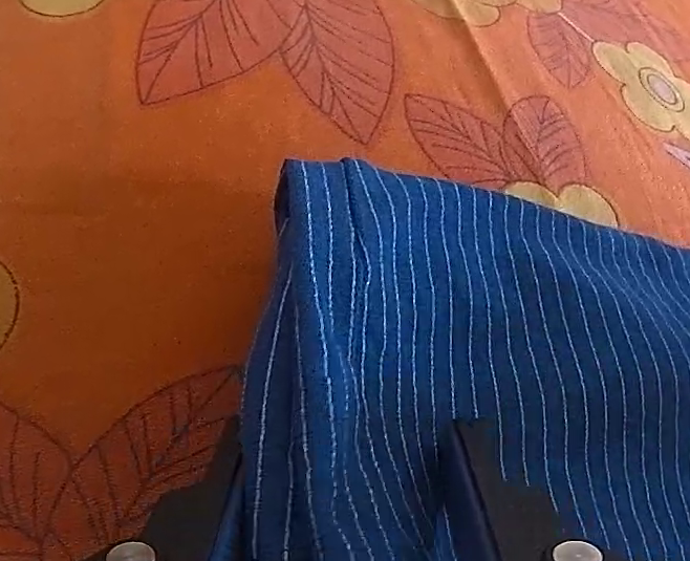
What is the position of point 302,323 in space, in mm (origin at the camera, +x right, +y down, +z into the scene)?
(-7, 7, 112)

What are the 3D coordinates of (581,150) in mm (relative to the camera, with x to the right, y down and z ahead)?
(83, -46, 214)

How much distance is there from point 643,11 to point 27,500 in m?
0.355

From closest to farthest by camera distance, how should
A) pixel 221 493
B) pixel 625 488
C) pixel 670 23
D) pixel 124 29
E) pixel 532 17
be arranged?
pixel 221 493
pixel 625 488
pixel 124 29
pixel 532 17
pixel 670 23

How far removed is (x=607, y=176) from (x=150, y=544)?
0.190 meters

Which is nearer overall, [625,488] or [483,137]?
[625,488]

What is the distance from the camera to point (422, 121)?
19.6 cm

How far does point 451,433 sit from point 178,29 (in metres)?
0.152

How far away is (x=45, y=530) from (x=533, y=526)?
8.9cm

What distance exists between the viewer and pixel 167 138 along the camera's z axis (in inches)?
6.53

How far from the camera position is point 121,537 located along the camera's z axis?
112mm

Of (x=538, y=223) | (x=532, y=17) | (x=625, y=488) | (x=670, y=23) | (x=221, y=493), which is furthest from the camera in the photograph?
(x=670, y=23)

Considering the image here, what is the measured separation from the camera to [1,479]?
11.1 centimetres

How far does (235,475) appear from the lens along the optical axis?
9.6cm

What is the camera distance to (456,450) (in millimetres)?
104

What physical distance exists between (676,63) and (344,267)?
0.836ft

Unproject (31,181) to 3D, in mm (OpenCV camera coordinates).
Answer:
(-79, -24, 148)

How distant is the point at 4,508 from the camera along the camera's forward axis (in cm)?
10.8

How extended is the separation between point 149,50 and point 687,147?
8.37 inches

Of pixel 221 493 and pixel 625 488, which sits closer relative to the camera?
pixel 221 493

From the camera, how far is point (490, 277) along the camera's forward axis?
0.139m

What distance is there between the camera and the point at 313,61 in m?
0.198

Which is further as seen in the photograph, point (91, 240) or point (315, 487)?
point (91, 240)
